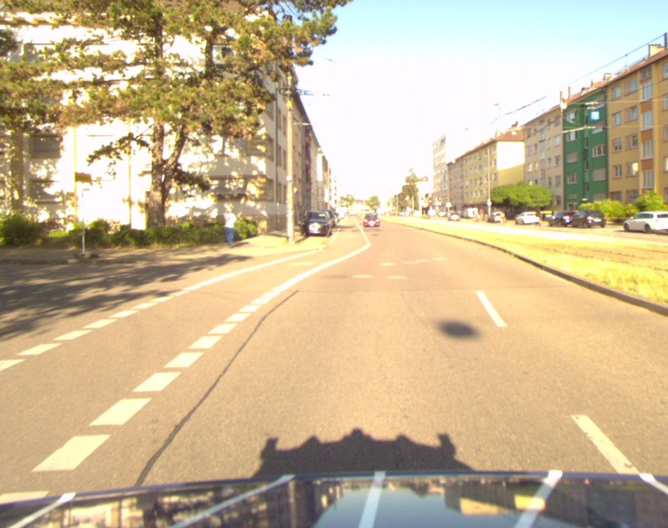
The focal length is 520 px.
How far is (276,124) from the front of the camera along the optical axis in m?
40.3

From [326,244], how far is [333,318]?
2003 centimetres

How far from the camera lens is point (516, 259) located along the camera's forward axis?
16143mm

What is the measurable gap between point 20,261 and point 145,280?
7.75 m

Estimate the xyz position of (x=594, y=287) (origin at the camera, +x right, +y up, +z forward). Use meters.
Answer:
(5.17, -0.47, 9.90)

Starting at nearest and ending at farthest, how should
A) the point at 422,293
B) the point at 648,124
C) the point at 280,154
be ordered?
the point at 422,293, the point at 280,154, the point at 648,124

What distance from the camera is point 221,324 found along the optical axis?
825 centimetres

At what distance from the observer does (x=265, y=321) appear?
27.1ft

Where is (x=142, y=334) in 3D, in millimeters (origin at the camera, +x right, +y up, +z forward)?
(-2675, -969, 7799)

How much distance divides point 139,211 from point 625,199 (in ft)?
154

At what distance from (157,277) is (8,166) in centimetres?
2962

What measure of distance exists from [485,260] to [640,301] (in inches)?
349

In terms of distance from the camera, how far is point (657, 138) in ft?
149

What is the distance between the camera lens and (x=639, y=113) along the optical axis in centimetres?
4830

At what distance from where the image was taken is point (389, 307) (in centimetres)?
951

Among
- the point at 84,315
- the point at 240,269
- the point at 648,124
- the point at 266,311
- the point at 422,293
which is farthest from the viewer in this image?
the point at 648,124

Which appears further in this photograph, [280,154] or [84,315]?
[280,154]

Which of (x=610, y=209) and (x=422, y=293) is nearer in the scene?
(x=422, y=293)

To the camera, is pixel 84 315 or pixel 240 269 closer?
pixel 84 315

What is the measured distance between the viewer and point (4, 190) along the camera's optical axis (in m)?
37.7

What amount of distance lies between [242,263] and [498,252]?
30.3 ft

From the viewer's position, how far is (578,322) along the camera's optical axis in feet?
24.7

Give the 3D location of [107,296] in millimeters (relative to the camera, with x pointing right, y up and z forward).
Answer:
(-4705, -640, 11589)
